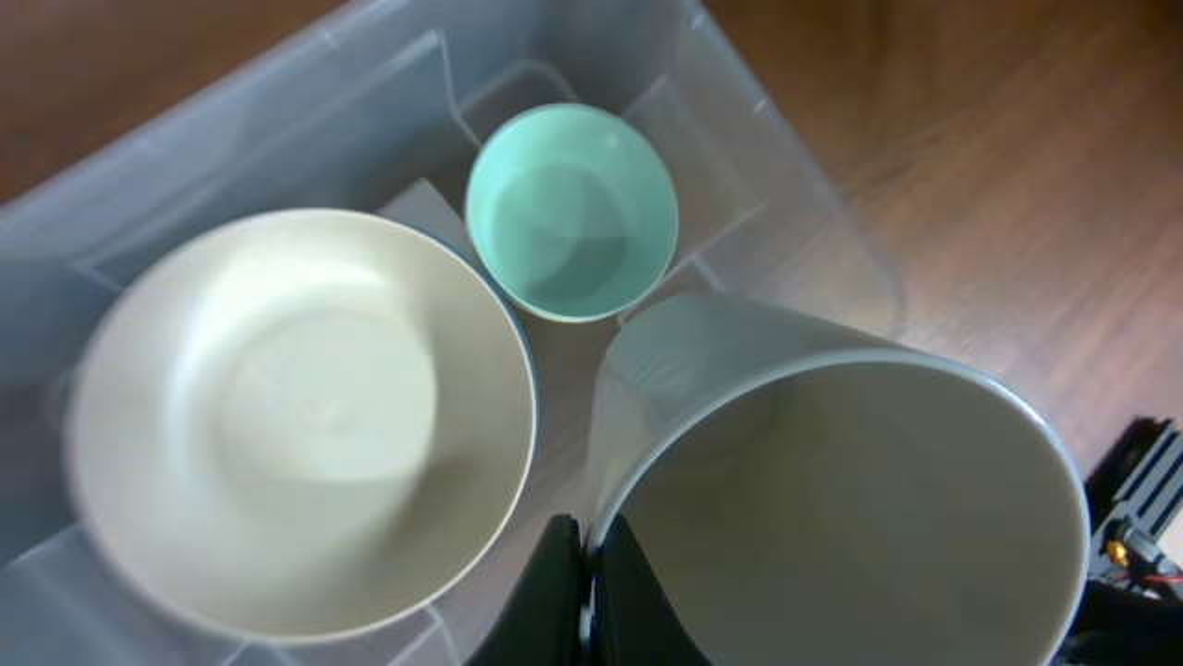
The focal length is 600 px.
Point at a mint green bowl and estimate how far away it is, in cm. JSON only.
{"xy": [573, 197], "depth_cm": 37.4}
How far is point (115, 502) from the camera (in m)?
0.26
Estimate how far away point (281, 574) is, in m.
0.30
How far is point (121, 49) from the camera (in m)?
0.34
